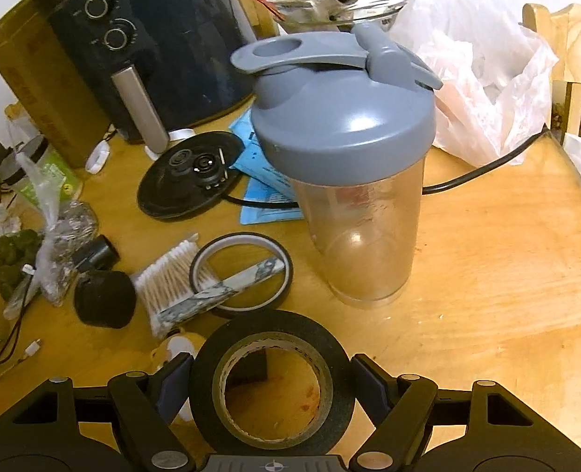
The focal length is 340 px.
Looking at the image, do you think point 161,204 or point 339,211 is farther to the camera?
point 161,204

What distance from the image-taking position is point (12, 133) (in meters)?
0.77

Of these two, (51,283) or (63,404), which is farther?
(51,283)

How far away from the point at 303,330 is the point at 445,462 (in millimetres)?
94

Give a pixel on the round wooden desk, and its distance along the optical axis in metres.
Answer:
(486, 267), 0.265 metres

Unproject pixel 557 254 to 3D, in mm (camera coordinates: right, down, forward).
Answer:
(245, 8, 252)

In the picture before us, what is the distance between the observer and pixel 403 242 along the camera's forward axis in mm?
210

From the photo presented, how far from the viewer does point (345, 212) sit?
0.579 ft

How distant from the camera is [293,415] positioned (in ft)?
0.77

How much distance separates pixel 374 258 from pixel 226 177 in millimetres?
229

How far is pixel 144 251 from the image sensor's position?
377 millimetres

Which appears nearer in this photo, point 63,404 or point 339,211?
point 63,404

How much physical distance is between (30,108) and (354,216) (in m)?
0.53

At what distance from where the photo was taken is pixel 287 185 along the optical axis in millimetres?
337

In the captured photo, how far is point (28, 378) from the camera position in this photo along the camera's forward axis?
31.3 centimetres

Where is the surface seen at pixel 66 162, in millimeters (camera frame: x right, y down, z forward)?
(-391, -142, 519)

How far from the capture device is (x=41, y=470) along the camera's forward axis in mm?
38

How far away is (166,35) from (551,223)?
19.19 inches
